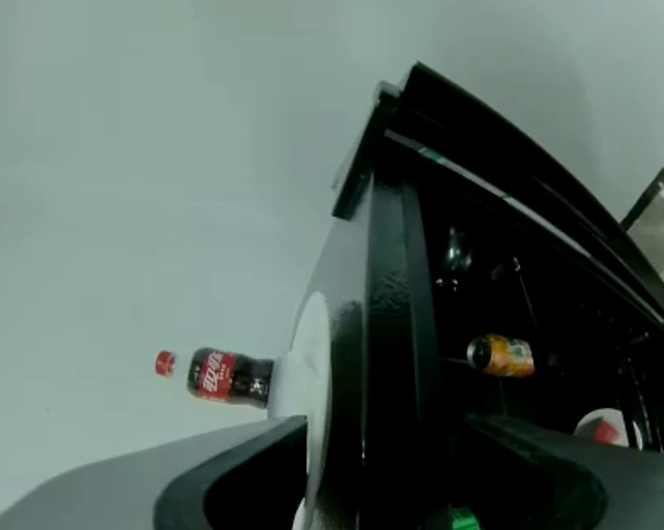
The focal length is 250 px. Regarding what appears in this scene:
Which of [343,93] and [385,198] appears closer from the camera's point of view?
[385,198]

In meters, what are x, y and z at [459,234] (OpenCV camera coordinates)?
(0.109, -0.029, 0.204)

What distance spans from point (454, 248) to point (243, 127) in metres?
0.485

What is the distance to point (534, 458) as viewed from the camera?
46mm

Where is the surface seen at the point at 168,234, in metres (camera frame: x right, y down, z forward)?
(-0.393, -0.079, 0.589)

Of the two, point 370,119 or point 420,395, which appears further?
point 370,119

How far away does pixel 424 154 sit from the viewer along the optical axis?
0.180 meters

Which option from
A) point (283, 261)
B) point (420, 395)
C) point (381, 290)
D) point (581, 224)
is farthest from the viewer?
point (283, 261)

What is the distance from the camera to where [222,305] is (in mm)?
541

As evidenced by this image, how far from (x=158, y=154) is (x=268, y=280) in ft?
1.236

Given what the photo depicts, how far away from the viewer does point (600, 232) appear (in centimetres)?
21.1

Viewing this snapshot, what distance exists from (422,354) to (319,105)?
0.514 meters

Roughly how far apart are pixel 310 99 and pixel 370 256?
46.7 centimetres

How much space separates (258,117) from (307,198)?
0.642ft

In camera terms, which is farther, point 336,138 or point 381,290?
point 336,138

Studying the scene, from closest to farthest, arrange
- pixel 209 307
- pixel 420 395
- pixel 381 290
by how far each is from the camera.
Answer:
pixel 420 395 < pixel 381 290 < pixel 209 307

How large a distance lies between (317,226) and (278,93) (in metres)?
0.291

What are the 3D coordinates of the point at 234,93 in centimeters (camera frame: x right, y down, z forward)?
(-19.6, -33.2, 45.9)

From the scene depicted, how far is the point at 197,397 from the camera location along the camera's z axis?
25.3cm

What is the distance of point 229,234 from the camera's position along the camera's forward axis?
0.615 m

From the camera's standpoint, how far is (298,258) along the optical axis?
0.657 meters

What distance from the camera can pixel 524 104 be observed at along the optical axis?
431 millimetres

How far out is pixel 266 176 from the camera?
55.1cm
